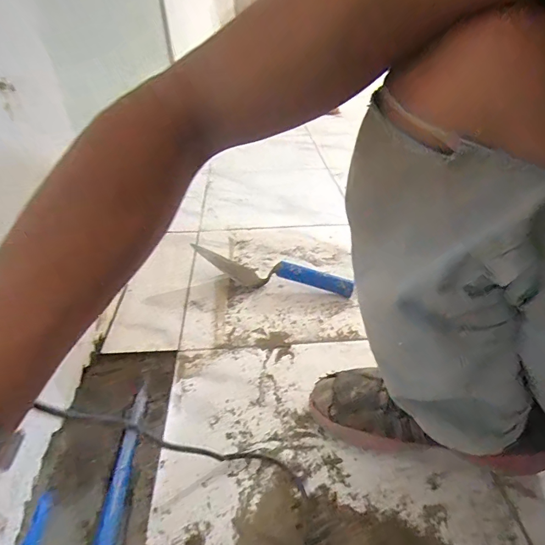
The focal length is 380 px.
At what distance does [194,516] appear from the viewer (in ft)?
1.363

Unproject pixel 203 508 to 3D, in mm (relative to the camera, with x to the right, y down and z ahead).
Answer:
(-77, 263, 423)

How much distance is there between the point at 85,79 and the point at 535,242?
0.533 meters

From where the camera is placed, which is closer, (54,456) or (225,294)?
(54,456)

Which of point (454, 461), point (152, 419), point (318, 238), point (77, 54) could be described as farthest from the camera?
point (318, 238)

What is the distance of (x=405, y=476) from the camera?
1.467ft

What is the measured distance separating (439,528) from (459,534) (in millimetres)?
19

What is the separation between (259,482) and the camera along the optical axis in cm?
44.4

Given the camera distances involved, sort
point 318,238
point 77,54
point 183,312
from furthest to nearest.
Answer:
1. point 318,238
2. point 183,312
3. point 77,54

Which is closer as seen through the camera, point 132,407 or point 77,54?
point 77,54

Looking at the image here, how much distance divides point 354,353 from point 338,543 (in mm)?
261

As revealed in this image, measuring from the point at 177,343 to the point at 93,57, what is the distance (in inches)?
16.24

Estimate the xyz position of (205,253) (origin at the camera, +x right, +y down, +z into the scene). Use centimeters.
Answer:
(-13.4, -3.8, 76.4)

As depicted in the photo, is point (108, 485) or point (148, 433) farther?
point (148, 433)

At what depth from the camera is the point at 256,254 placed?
32.46 inches

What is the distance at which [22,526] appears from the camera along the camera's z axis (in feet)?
1.329

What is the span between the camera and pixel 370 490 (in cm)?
43.5

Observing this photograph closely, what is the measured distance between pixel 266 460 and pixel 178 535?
0.121 m

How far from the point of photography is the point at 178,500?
0.430 metres

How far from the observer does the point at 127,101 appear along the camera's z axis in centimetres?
25.8

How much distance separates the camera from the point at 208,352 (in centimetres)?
60.7

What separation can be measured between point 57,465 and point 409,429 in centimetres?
42.2

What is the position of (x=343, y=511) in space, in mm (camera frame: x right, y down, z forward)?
(77, 262, 415)
